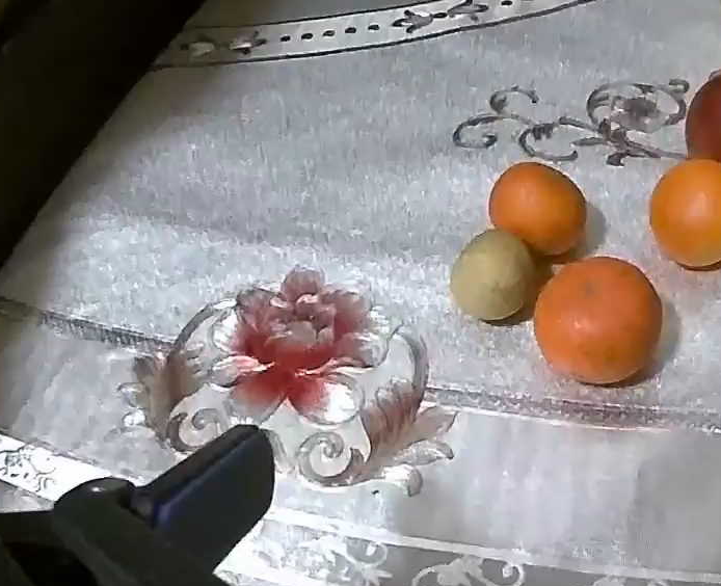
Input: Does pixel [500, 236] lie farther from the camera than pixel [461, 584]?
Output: yes
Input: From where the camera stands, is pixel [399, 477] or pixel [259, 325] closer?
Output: pixel [399, 477]
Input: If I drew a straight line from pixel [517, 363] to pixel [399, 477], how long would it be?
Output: 4.8 centimetres
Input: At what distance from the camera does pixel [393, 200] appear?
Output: 27.1 centimetres
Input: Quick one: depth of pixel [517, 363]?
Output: 22.0 centimetres
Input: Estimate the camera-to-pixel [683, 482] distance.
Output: 18.6 centimetres
